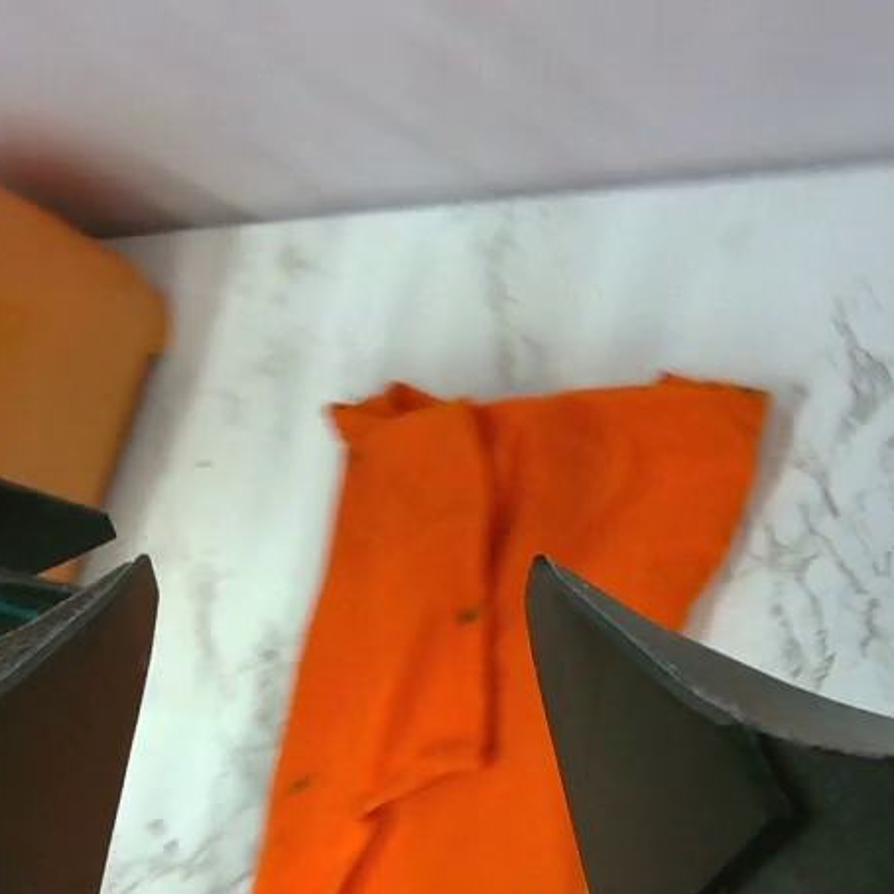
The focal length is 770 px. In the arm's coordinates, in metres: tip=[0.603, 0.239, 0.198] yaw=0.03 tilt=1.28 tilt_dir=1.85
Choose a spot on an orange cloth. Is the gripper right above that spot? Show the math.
Orange cloth: pixel (420, 831)
Where the gripper would land: (676, 653)
Offset right in the image ≈ -0.114 m
Offset up in the image ≈ -0.068 m
Image right, in the arm's axes = (cos(yaw), sin(yaw)) = (cos(0.03), sin(0.03)) = (1.000, 0.030)
Image up, in the arm's axes = (-sin(yaw), cos(yaw)) = (-0.030, 1.000)
Move = offset right * image right + offset up * image up = -0.114 * (1.000, 0.030) + (-0.068) * (-0.030, 1.000) = (-0.112, -0.071) m
New position = tip + move = (0.603, 0.239) + (-0.112, -0.071) = (0.491, 0.168) m
Length of the move = sqrt((-0.112)^2 + (-0.071)^2) = 0.133 m
Lined up (within 0.02 m)? 0.133 >= 0.02, so no
